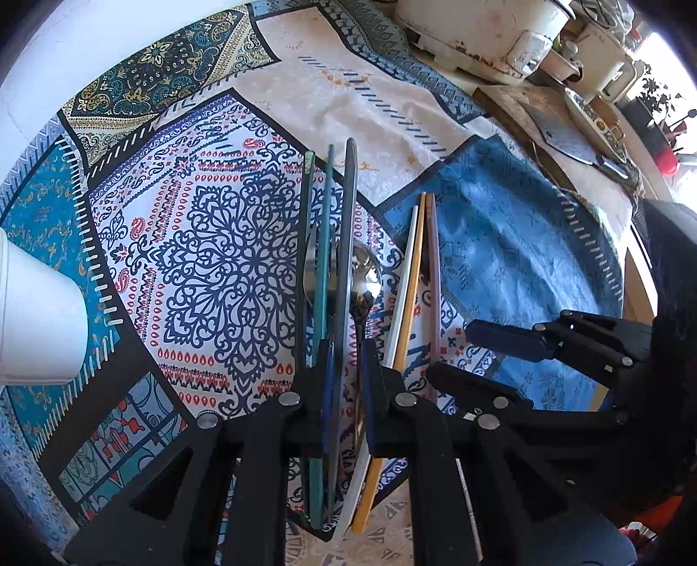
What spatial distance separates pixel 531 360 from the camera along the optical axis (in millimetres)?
124

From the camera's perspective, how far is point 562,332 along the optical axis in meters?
0.109

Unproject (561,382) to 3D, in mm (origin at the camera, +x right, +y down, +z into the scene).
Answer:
(188, 90, 168)

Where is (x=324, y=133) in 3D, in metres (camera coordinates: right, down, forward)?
(-0.020, -0.117, 0.190)

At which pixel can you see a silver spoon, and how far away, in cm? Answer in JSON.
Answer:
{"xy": [364, 278], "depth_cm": 14.5}

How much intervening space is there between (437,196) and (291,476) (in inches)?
8.54

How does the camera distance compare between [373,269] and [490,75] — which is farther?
[490,75]

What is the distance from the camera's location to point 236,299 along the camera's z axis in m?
0.146

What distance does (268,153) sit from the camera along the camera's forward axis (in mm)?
179

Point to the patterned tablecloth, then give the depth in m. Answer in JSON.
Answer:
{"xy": [227, 270], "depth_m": 0.150}

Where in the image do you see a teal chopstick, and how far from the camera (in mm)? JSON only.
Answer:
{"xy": [324, 261], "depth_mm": 139}

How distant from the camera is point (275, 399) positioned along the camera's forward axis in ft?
0.253

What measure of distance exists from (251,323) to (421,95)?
0.888ft

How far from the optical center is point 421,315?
16.3cm

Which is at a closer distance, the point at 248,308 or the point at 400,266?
the point at 248,308

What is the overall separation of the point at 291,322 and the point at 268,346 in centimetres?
1.9

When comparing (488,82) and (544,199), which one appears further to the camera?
(488,82)

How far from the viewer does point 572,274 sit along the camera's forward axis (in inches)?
7.98

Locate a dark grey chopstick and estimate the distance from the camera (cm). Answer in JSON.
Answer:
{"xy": [349, 209], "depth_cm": 15.0}

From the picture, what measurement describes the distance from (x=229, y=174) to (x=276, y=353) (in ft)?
0.423

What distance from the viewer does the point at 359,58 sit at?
246 mm

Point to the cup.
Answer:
(39, 314)

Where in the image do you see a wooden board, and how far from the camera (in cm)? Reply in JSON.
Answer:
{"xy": [522, 104], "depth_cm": 25.8}
